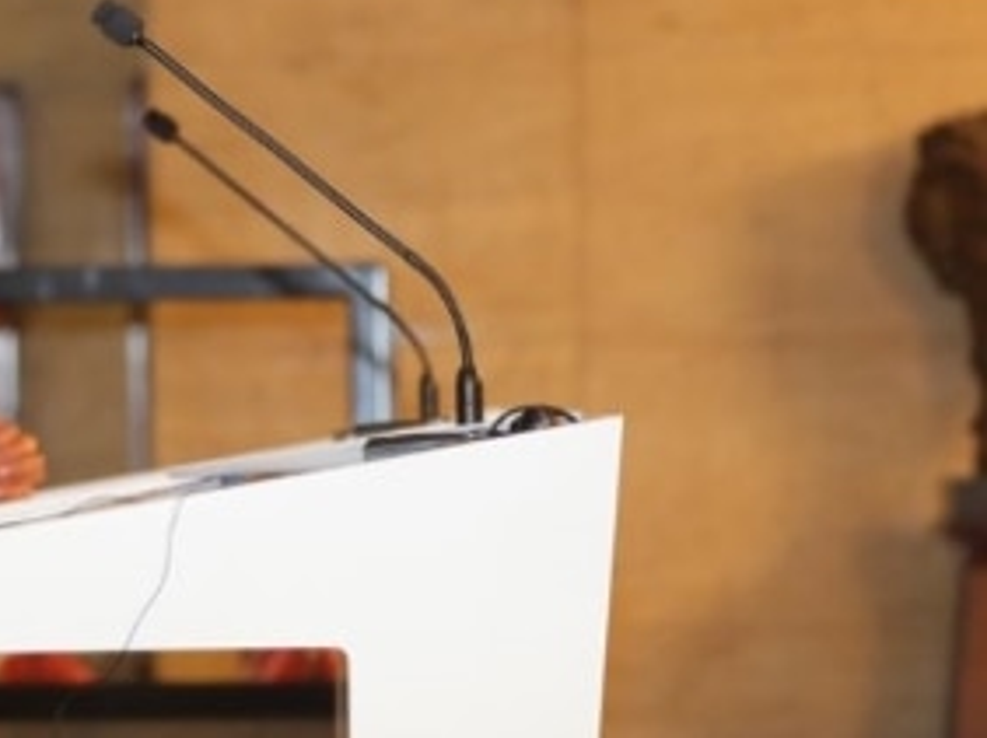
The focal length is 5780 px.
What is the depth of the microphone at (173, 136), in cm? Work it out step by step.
Edges: (149, 106), (438, 412)
True span across the view: about 42.1 cm
Apparent span = sqrt((438 - 149)^2 + (412 - 106)^2) = 421 px
Distance from the camera = focal length * true span / apparent span = 5780 * 42.1 / 421 = 578.0 cm
